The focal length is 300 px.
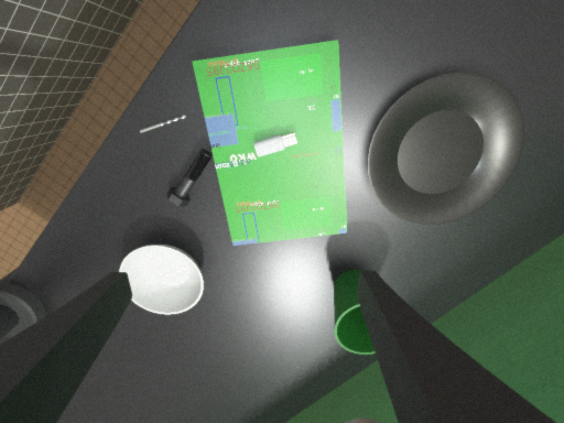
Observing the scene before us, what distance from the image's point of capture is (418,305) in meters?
0.458

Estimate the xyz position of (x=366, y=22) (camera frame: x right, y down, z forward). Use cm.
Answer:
(8.8, -19.7, 31.0)

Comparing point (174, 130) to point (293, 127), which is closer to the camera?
point (293, 127)

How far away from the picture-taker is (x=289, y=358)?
0.504 m

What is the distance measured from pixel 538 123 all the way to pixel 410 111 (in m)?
0.158

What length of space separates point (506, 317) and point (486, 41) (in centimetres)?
47.1

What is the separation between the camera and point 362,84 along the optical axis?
13.14 inches

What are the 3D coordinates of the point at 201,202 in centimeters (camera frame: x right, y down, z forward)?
(-10.6, -1.2, 39.0)

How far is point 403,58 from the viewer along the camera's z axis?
0.324 m

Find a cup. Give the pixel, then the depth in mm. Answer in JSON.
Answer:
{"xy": [353, 321], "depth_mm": 422}

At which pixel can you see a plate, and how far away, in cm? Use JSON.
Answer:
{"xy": [446, 148], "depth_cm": 35.8}

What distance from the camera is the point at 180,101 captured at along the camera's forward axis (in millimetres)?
341

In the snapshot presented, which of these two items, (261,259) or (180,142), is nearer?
(180,142)

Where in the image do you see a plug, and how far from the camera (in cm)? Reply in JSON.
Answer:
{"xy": [274, 143], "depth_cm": 32.3}

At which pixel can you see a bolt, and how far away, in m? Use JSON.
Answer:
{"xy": [188, 180], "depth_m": 0.357}

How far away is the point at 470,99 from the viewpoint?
0.331 metres

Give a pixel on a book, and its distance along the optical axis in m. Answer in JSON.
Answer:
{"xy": [268, 109], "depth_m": 0.322}

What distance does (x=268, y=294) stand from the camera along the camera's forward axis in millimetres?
450

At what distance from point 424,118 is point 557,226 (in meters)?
0.253

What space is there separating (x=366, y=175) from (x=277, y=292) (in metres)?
0.215

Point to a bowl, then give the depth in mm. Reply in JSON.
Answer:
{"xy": [163, 279], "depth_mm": 434}

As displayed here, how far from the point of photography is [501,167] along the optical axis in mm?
359

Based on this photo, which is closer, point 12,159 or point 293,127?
point 293,127
